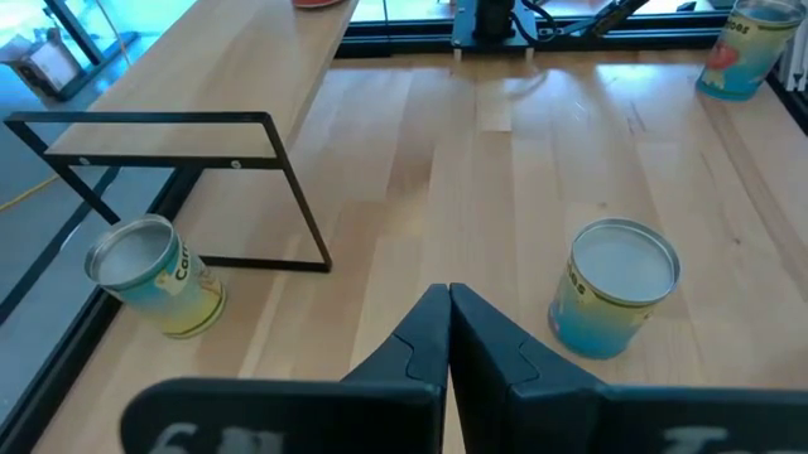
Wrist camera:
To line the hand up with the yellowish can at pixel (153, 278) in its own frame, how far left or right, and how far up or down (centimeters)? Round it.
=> 20 centimeters left / 8 centimeters down
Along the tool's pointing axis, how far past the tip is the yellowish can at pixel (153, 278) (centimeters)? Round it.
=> 18 centimeters
